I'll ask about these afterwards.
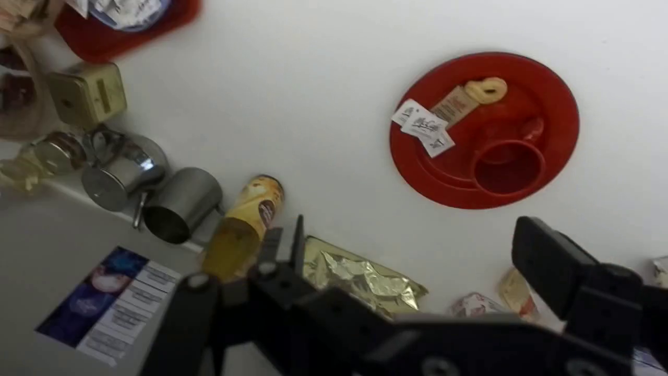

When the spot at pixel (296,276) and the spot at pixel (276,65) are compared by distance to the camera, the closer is the spot at pixel (296,276).
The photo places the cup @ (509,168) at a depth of 0.596 m.
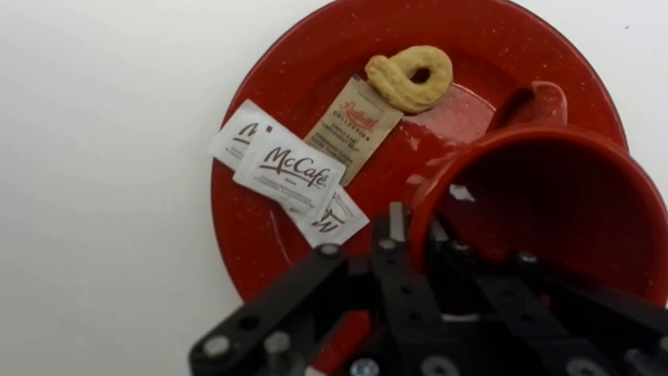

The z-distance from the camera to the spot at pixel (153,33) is 0.265 m.
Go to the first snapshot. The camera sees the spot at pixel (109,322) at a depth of 0.690 m.
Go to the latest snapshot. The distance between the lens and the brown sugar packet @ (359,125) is 0.262 m.
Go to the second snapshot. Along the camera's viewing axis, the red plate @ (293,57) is 0.246 m out.
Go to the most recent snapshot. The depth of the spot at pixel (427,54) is 0.240 m.
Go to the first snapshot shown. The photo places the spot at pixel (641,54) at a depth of 0.477 m.
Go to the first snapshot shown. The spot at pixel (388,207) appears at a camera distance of 0.700 m.
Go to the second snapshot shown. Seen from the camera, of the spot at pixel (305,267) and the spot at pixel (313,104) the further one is the spot at pixel (313,104).
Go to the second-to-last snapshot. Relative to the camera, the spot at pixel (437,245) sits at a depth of 0.722 m.
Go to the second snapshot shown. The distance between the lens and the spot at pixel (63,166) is 0.272 m.
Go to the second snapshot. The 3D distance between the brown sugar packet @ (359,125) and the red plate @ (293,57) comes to 0.062 m.
